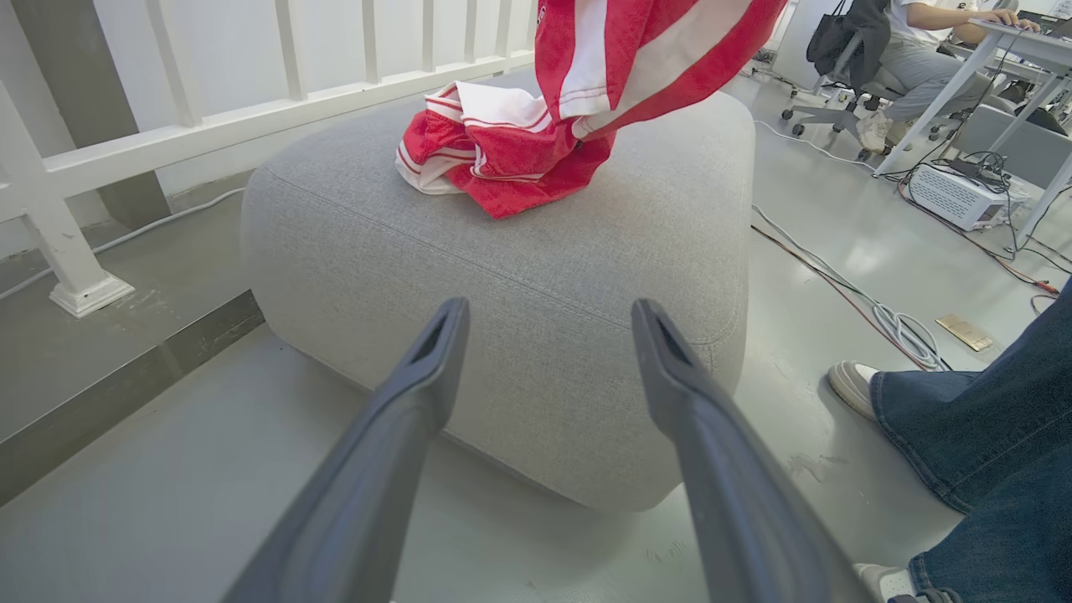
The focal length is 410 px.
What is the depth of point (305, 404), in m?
0.549
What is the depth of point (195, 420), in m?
0.504
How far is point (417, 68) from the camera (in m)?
1.087
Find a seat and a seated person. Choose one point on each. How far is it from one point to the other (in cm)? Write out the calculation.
Seat: pixel (518, 284), depth ≈ 34.1 cm
Seated person: pixel (922, 51), depth ≈ 179.2 cm
Offset across the image ≈ 213.0 cm
Depth offset = 179.2 - 34.1 = 145.1 cm
Straight-line distance = √(offset across the image² + depth offset²) = √(213.0² + 145.1²) = 257.7 cm
